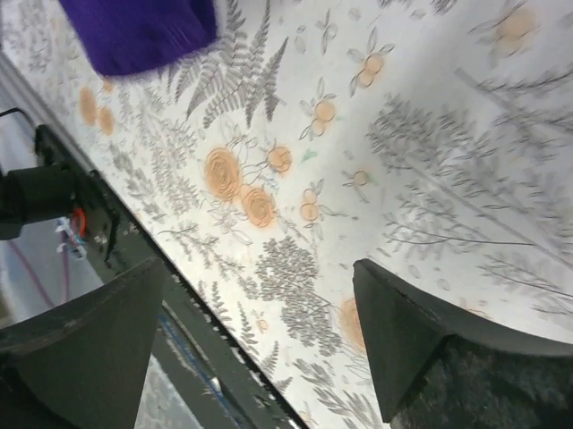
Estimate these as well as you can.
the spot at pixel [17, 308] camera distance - 79.8 centimeters
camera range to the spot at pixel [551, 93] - 15.8 centimeters
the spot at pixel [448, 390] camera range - 7.6 centimeters
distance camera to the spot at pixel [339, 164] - 22.3 centimeters
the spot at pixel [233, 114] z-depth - 26.7 centimeters
